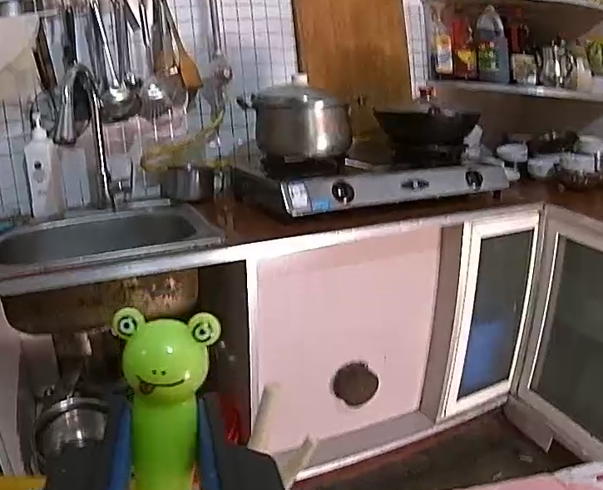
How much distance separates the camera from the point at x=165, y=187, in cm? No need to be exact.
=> 142cm
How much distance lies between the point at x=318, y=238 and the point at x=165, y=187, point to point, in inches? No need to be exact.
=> 22in
